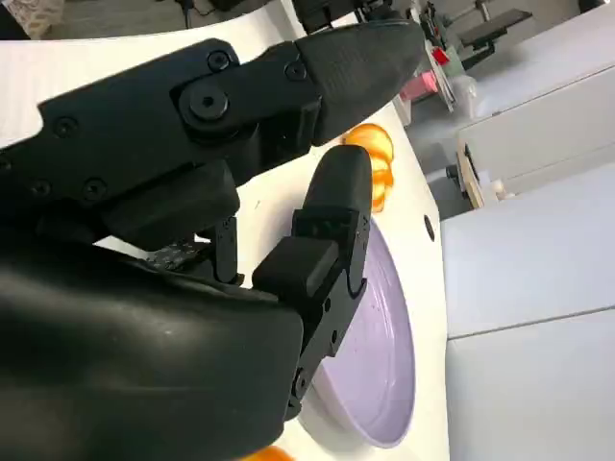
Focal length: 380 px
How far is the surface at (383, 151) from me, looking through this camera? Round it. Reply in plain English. The depth is 45cm.
